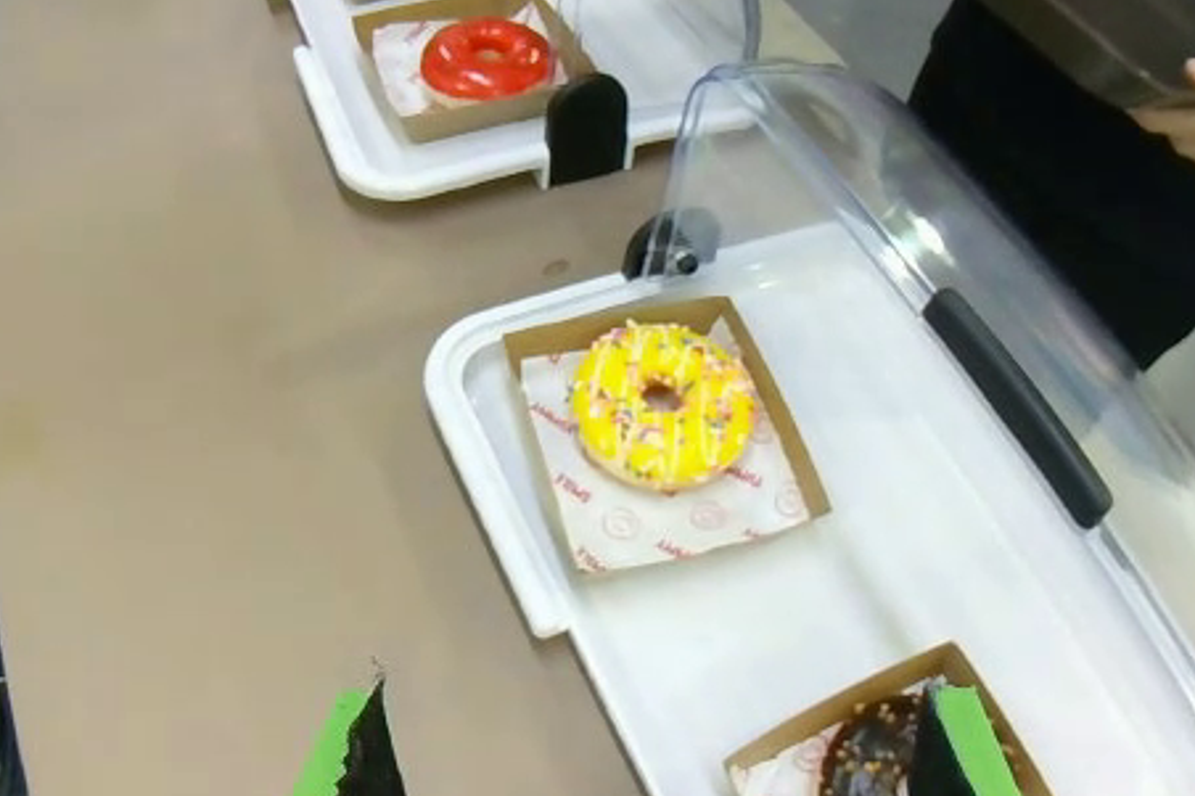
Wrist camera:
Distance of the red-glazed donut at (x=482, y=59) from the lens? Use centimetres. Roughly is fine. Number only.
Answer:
61
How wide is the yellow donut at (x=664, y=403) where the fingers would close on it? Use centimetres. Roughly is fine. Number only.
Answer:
9
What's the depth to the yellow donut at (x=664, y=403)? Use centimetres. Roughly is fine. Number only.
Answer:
48
